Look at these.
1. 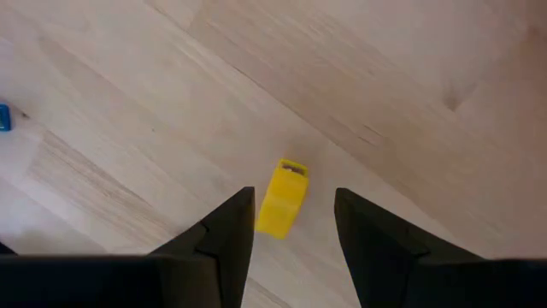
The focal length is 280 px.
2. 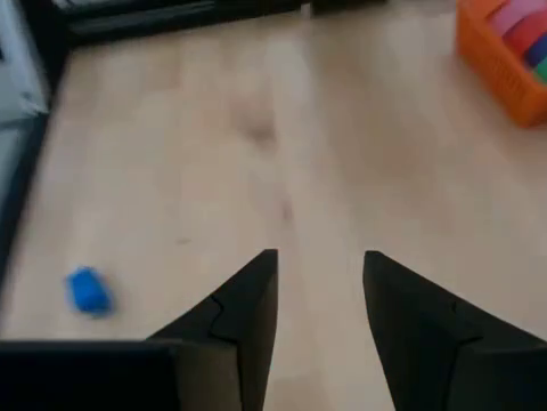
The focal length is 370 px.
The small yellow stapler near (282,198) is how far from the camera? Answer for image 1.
0.129 metres
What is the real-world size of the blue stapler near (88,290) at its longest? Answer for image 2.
0.039 metres
